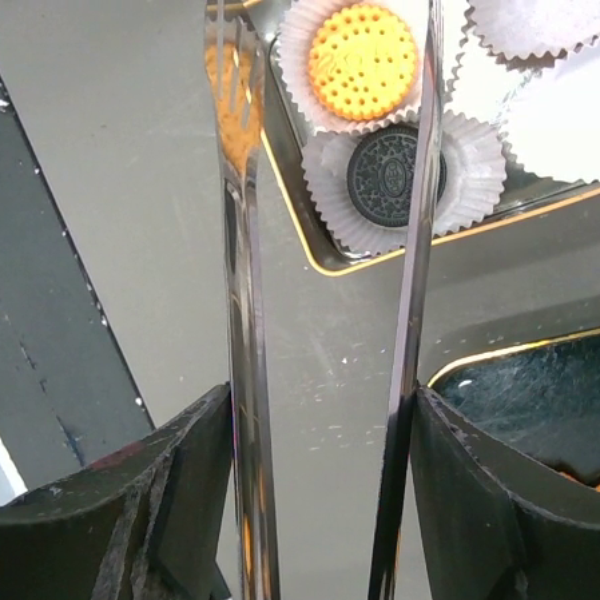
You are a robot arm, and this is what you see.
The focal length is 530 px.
The lateral correction needed for the black cookie at pixel <392, 167> is to the right.
The estimated depth of the black cookie at pixel <392, 167> from the camera is 24.1 centimetres.
The along-axis distance from the fingertips to the round orange cookie at pixel <365, 60> works out to 15.3 centimetres.
The side of the gripper that the round orange cookie at pixel <365, 60> is on is the right.
